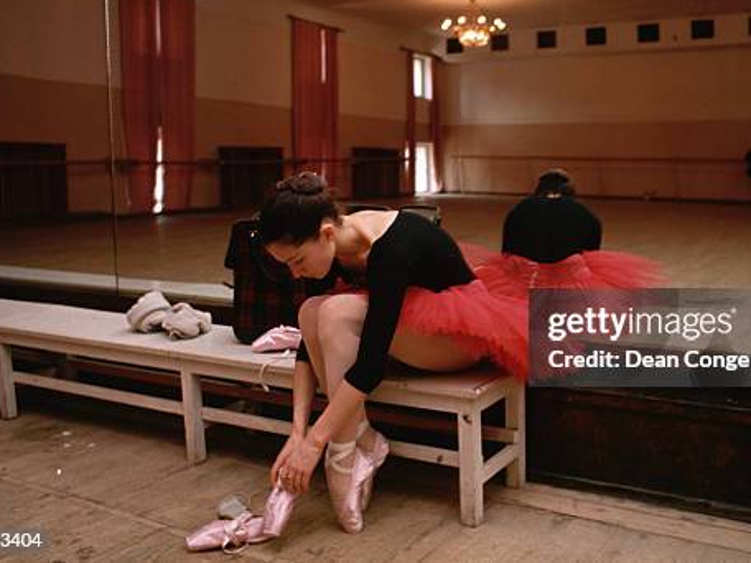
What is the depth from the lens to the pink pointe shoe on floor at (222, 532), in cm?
185.7
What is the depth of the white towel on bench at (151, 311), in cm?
263.7
